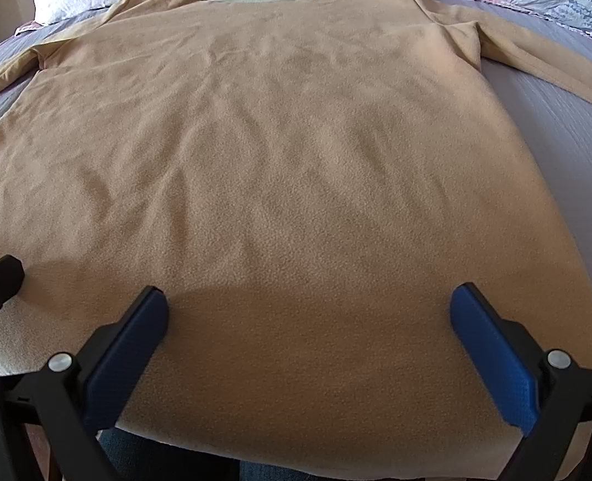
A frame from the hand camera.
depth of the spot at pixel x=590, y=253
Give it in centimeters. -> 11.8 centimeters
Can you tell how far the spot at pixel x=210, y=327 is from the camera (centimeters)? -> 11.0 centimeters
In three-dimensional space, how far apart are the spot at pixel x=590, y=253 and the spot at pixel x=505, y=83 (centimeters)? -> 15.1 centimeters
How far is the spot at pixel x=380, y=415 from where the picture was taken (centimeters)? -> 9.2 centimeters
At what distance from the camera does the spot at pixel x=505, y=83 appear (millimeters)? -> 200 millimeters
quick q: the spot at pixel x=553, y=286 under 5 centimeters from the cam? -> no
